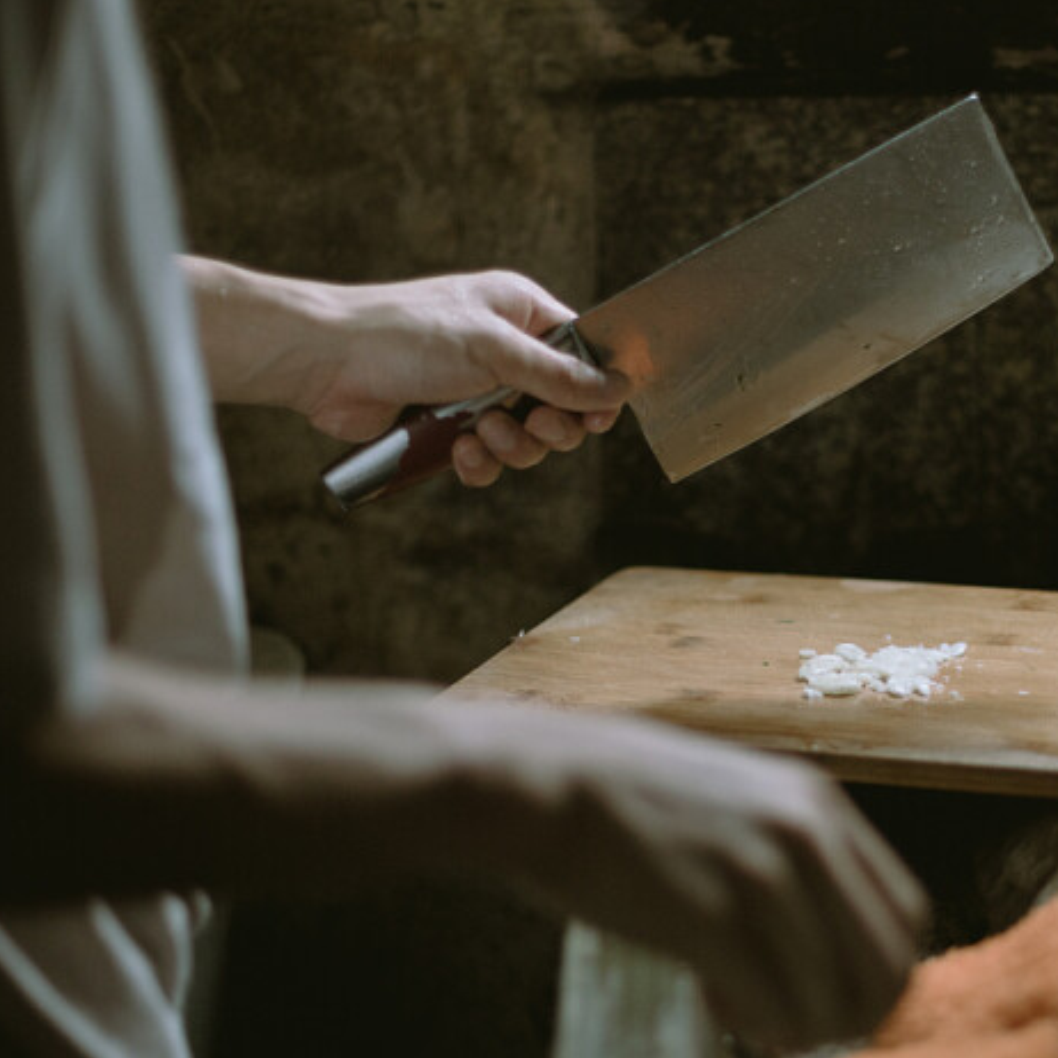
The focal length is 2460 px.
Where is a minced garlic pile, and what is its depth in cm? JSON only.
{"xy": [875, 669], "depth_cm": 116.7}
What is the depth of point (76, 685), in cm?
61.6
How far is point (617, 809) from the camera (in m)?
0.66
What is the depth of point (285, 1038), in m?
1.60
